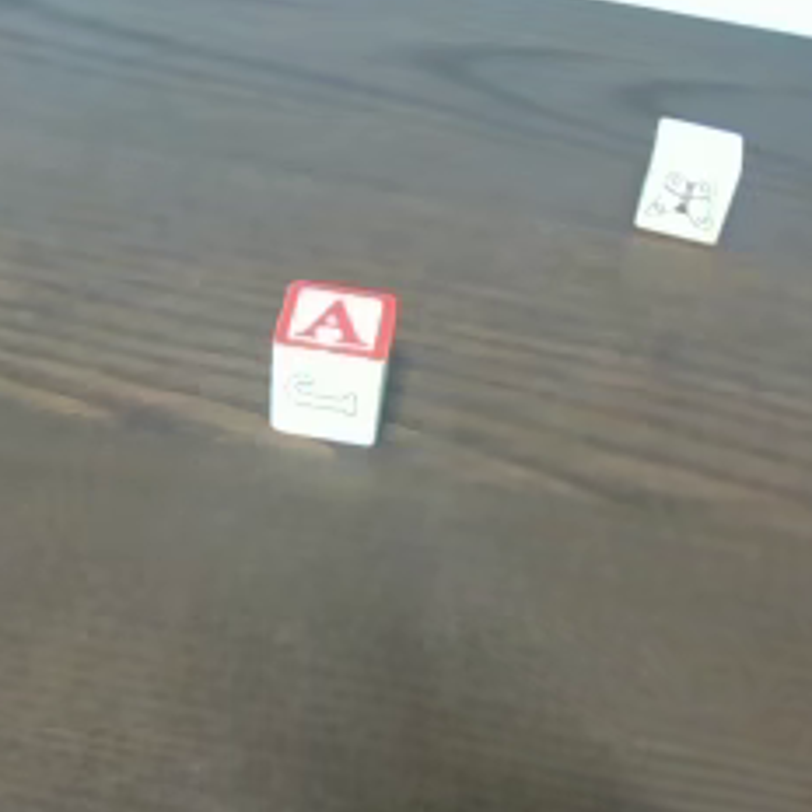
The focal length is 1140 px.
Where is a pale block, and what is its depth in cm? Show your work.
Location: (691, 176)
Edges: (678, 234), (704, 129)
Size in the image = √((704 - 678)² + (234 - 129)²) = 108 px
Physical size ≈ 3.6 cm
Distance = focal length × physical size / size in the image = 1140 × 3.6 / 108 = 38.0 cm
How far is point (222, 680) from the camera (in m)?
0.260
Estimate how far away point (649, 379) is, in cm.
35.4
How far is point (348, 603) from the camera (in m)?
0.279
